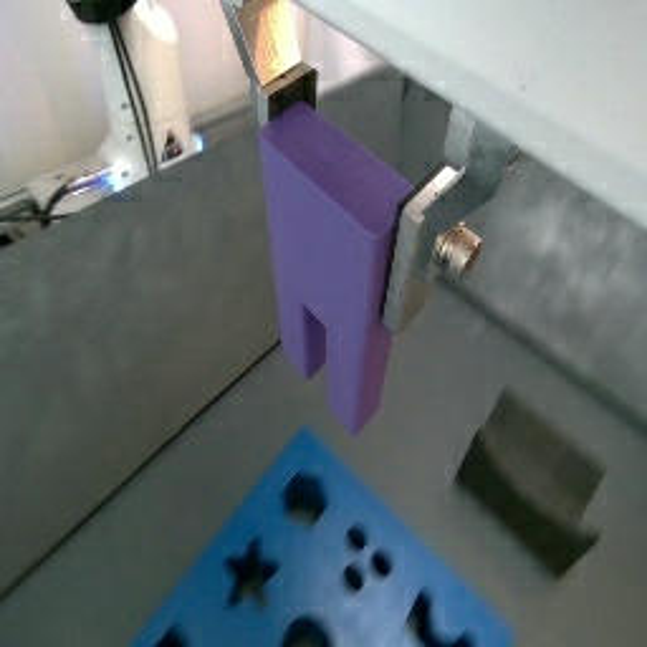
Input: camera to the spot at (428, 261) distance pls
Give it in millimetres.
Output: About 113 mm
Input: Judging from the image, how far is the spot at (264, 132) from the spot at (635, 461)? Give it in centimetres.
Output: About 55.7 cm
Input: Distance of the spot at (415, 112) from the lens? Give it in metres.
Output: About 0.679 m
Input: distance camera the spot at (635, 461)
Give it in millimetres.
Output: About 475 mm
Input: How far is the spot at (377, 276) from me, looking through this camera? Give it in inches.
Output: About 4.7 in
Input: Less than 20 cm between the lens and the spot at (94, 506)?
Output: No
